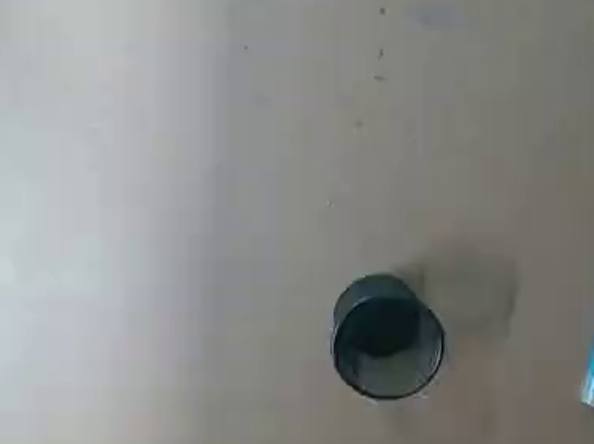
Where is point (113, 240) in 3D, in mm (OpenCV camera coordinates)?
(-174, 18, 587)

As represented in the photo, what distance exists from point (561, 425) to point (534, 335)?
9.8cm

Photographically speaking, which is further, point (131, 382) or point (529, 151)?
point (131, 382)

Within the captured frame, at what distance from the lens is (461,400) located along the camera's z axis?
585 mm

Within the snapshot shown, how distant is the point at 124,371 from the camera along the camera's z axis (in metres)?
0.599

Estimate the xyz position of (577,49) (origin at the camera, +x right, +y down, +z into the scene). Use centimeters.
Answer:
(24.5, -15.0, 55.0)

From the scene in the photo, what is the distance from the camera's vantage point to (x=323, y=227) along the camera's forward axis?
1.890 feet

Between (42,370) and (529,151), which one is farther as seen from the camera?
(42,370)

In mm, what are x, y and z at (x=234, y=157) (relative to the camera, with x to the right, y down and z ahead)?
(-57, -58, 575)

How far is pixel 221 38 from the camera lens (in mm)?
566

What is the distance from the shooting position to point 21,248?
0.592m

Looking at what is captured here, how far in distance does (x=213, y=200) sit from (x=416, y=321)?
0.713 ft

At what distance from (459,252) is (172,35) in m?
0.327

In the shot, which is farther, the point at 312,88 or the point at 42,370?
the point at 42,370

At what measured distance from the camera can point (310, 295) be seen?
58.3 centimetres

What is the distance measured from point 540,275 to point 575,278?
33mm

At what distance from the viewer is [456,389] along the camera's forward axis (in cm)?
58.4

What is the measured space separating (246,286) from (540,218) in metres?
0.280

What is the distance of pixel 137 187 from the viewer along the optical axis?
1.909 feet

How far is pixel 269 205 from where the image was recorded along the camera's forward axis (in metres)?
0.577

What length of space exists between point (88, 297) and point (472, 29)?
432mm
